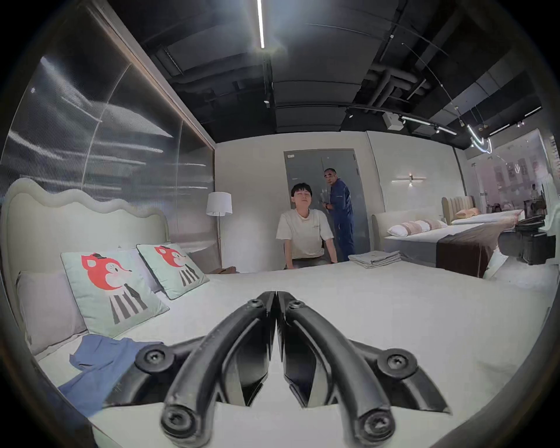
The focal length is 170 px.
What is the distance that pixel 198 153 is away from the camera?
233.2cm

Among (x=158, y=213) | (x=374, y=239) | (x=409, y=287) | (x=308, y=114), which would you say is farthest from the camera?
(x=374, y=239)

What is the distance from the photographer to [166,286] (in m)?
0.73

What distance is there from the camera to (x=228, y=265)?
2.75 meters

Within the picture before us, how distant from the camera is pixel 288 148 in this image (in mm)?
2955

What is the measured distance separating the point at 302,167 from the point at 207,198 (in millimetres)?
1787

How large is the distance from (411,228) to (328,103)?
2482mm

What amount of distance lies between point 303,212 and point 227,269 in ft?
3.63

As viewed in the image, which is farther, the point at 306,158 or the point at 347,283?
the point at 306,158

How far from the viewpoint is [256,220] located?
2840 mm

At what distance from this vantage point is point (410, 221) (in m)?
2.52

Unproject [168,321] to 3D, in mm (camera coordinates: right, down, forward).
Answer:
(-436, 382, 472)

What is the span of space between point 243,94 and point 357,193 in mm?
3049

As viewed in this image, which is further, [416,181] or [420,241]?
[416,181]

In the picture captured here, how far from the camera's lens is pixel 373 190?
2901 mm

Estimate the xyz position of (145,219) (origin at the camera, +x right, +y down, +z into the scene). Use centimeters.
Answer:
(-112.6, -3.4, 108.0)

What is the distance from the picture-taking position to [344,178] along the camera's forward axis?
2.92 meters

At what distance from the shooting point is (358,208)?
9.470 feet

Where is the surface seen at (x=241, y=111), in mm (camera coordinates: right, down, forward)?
(-857, -2434, 3007)

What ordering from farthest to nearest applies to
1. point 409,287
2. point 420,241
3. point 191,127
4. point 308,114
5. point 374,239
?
point 374,239 → point 308,114 → point 191,127 → point 420,241 → point 409,287

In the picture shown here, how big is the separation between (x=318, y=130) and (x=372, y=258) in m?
2.85

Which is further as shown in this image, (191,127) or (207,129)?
(207,129)

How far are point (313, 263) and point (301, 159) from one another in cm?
213.4
